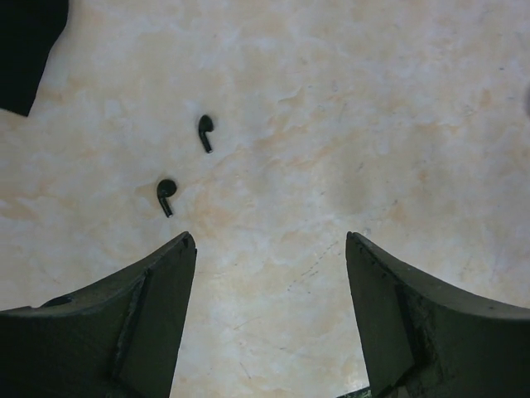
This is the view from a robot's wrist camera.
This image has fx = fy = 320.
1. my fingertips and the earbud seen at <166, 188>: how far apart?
15.9 cm.
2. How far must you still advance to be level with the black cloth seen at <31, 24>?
16.9 cm.
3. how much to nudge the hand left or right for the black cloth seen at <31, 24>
17.9 cm left.
